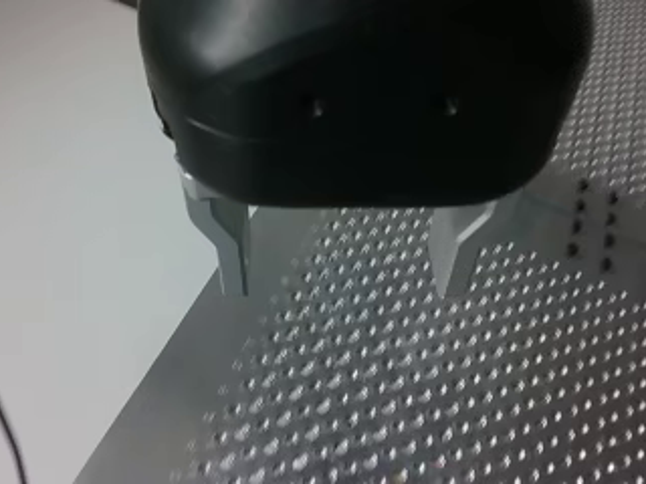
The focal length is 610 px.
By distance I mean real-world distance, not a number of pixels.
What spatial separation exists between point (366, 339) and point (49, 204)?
25.9 cm

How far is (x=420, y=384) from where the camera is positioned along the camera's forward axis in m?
0.422

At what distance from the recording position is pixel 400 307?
0.463 metres

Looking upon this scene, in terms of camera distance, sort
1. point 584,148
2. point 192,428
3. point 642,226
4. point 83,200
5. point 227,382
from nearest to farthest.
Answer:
point 192,428 < point 227,382 < point 83,200 < point 642,226 < point 584,148

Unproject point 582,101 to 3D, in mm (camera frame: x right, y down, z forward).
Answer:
(284, -154, 695)

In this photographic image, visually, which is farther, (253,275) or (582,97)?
(582,97)

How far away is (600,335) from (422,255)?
0.148 m

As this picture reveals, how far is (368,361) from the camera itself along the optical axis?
425 millimetres

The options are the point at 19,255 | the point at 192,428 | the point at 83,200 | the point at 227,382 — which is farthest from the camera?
the point at 83,200

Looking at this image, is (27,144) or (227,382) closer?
(227,382)

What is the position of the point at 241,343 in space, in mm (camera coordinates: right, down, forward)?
(-56, 70, 414)

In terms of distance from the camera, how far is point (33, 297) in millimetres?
405

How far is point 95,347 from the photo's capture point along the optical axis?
390mm

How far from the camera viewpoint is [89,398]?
0.368 meters

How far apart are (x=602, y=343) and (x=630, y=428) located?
0.225 feet

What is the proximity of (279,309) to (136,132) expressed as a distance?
0.704ft

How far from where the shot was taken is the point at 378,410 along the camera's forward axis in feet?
1.321

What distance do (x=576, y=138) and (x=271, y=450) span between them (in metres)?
0.466

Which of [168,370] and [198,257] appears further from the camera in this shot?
[198,257]

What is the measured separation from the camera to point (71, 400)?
14.36 inches

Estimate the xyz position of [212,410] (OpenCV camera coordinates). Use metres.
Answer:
(-0.069, 0.106, 0.379)

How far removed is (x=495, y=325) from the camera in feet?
1.542

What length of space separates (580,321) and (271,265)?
0.807ft
